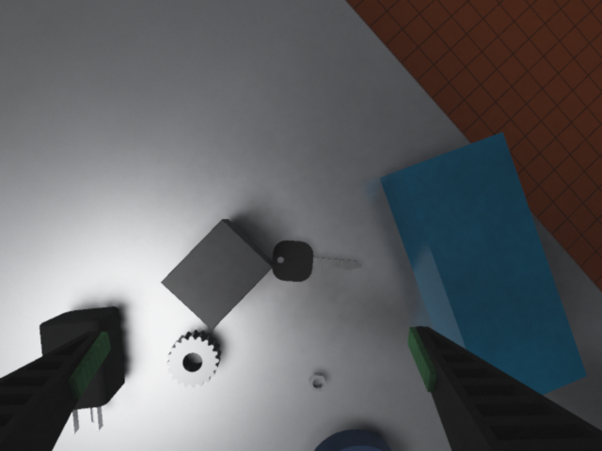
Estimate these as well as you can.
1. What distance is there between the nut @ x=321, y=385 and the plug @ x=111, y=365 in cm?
12.2 centimeters
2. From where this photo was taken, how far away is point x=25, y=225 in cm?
24.2 centimeters
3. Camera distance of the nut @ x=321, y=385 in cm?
25.6 centimeters
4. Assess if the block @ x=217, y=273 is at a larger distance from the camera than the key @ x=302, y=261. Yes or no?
no
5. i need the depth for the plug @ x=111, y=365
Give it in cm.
22.6 centimeters
